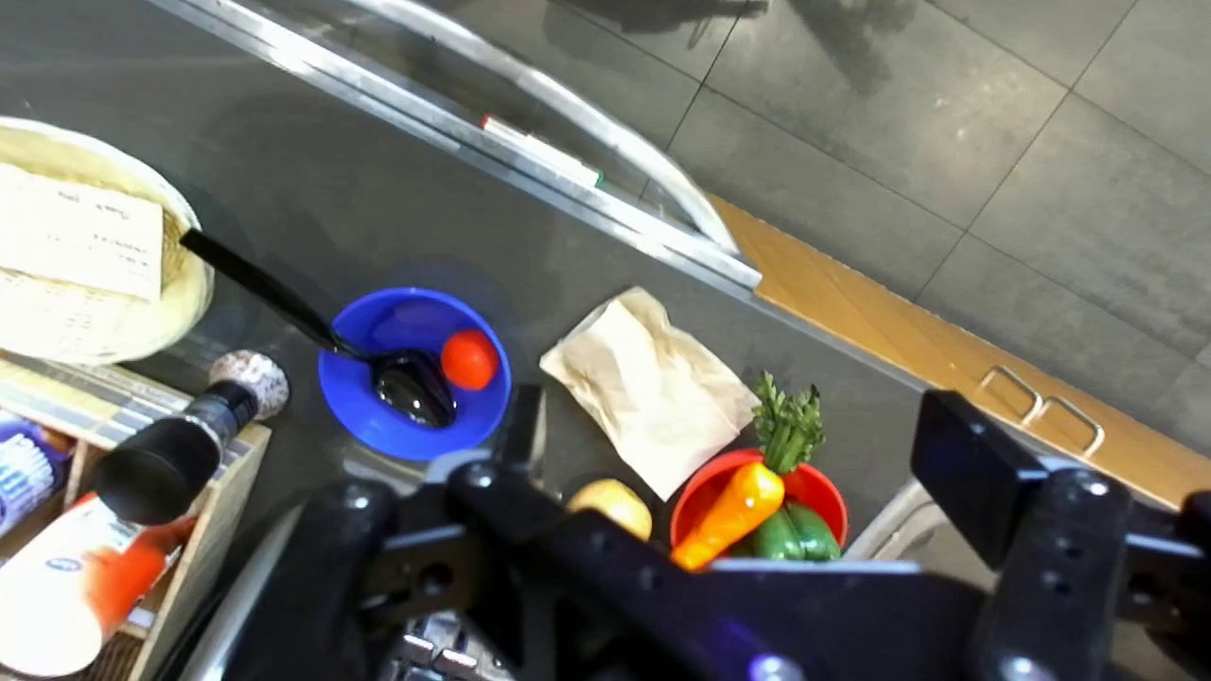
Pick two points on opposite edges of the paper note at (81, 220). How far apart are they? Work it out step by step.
Real span ~ 7.4 cm
Edges: (67, 281), (90, 186)
Span in pixels = sqrt((90 - 67)**2 + (281 - 186)**2) = 98 px
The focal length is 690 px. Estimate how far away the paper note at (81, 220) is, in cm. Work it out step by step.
Distance from the camera = focal length * real span / span in pixels = 690 * 7.4 / 98 = 52.1 cm
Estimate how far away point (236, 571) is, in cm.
62.1
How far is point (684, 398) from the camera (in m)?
0.554
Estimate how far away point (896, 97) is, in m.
1.324
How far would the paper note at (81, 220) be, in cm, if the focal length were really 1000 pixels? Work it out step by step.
Distance from the camera = focal length * real span / span in pixels = 1000 * 7.4 / 98 = 75.5 cm
